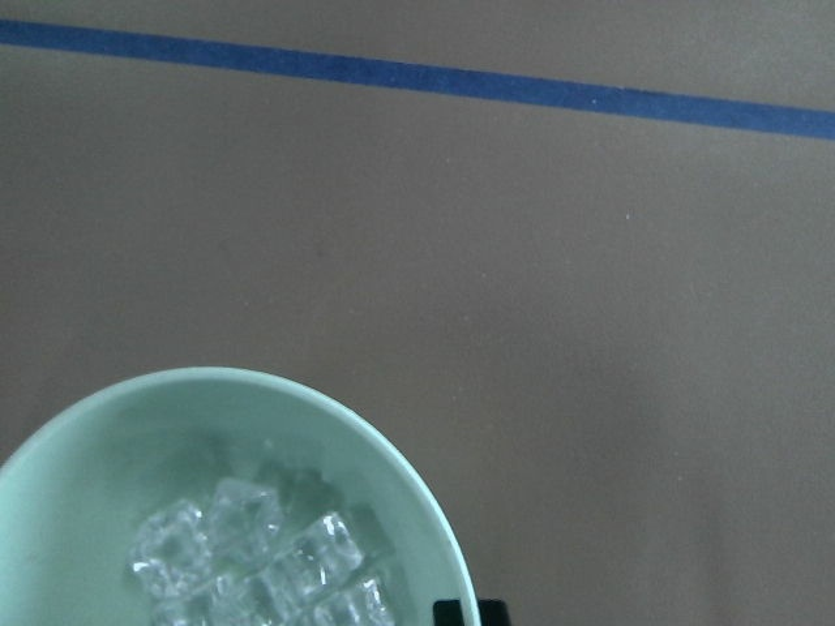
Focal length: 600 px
Teleop here, how wide is the ice @ column 170, row 554 so I can set the jaws, in cm? Reply in plain English.
The ice @ column 170, row 554 is approximately 2.4 centimetres in width.
What is the distance between the camera and the ice @ column 170, row 554, in cm? Reply in plain English.
The distance between the lens and the ice @ column 170, row 554 is 18.6 centimetres.
